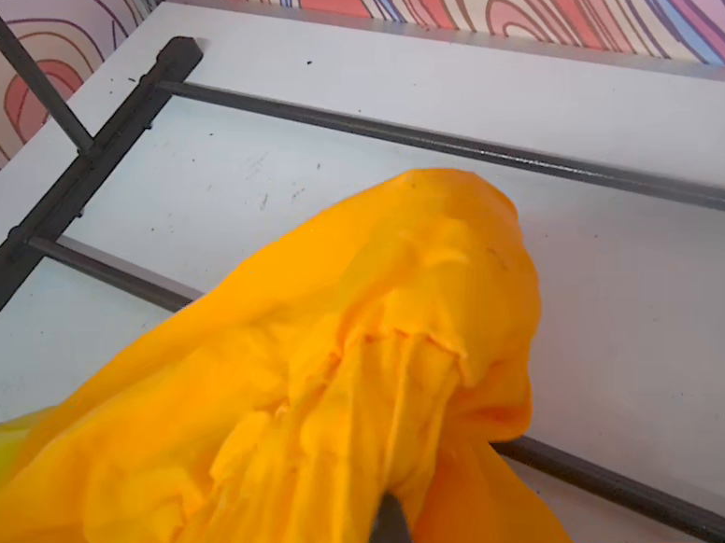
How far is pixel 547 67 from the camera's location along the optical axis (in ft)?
1.704

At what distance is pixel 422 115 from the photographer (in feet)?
1.726

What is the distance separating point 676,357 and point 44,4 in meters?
0.706

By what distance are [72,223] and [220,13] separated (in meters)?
0.285

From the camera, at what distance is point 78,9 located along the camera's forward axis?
717 millimetres

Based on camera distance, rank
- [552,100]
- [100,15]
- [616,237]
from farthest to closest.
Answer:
[100,15] → [552,100] → [616,237]

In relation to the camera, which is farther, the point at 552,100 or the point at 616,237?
the point at 552,100

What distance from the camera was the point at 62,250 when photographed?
527 mm

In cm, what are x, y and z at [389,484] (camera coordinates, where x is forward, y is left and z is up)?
(9.0, -0.4, -2.6)

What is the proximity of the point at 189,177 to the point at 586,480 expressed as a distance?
0.389 metres

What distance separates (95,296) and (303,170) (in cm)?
19.0

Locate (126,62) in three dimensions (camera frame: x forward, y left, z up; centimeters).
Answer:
(68.6, 26.6, 22.2)

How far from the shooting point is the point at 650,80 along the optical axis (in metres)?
0.483

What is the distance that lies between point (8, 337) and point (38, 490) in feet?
1.191

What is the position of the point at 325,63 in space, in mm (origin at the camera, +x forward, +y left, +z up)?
(596, 37, 192)

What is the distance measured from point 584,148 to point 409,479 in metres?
0.422

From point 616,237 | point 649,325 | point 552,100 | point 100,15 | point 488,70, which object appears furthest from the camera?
point 100,15

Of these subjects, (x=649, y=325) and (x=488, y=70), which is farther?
(x=488, y=70)

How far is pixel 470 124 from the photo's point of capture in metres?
0.508

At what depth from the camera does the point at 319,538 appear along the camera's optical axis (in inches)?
3.42

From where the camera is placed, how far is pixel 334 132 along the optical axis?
54.1 cm

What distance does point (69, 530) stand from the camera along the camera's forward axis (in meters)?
0.196
